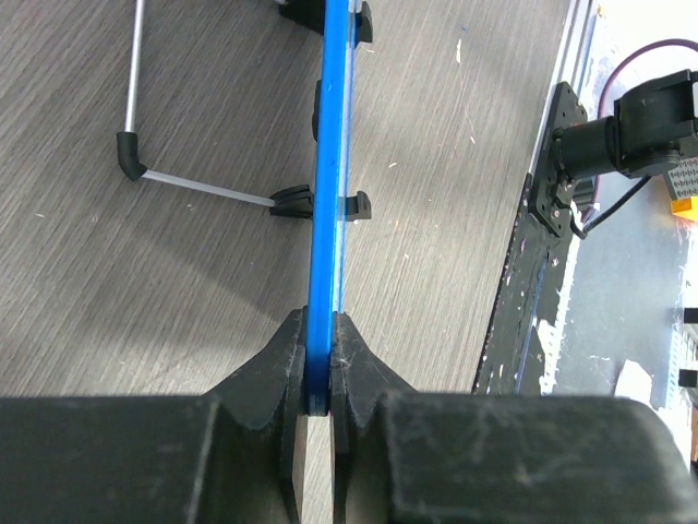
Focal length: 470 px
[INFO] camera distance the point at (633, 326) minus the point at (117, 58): 44.1 cm
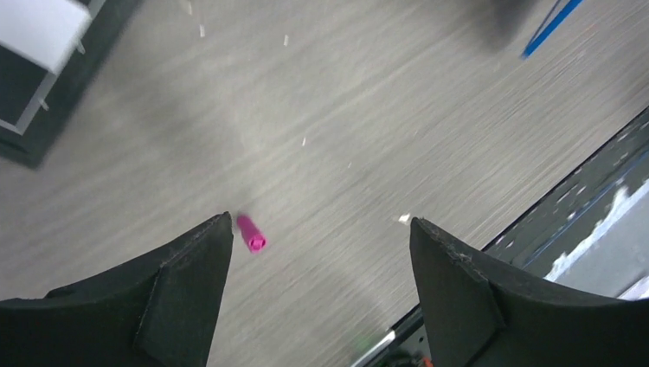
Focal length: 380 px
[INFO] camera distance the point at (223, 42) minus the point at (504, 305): 17.0 cm
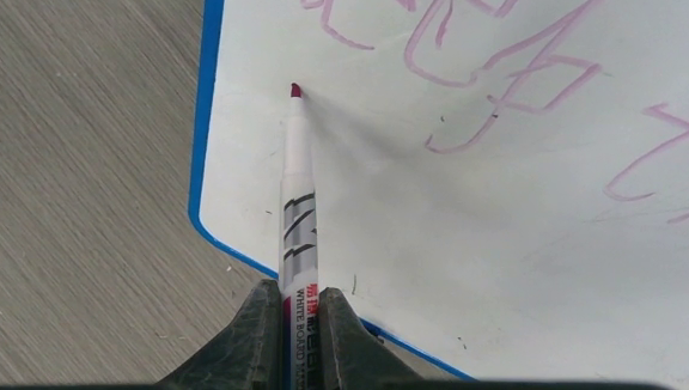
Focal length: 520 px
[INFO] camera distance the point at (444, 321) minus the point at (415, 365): -5.5 cm
